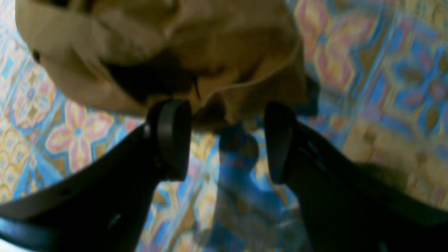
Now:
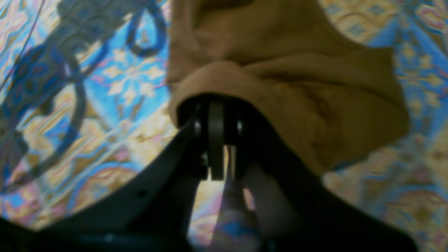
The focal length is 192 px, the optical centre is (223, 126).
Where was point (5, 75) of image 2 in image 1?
out of view
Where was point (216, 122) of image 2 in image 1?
moved
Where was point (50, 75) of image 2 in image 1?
out of view
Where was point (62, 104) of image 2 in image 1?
out of view
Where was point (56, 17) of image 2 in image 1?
out of view
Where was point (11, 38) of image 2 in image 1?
out of view
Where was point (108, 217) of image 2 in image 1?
on the gripper
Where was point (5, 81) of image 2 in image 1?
out of view
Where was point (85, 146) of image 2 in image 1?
out of view
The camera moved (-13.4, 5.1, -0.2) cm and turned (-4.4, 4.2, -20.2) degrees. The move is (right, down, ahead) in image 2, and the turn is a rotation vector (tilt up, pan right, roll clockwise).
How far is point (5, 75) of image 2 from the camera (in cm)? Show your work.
Match in image 1: out of view, so can't triangulate
Estimated depth: about 18.8 cm
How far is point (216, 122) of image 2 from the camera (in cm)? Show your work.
Match in image 1: it moved, so can't triangulate
Estimated depth: about 8.6 cm
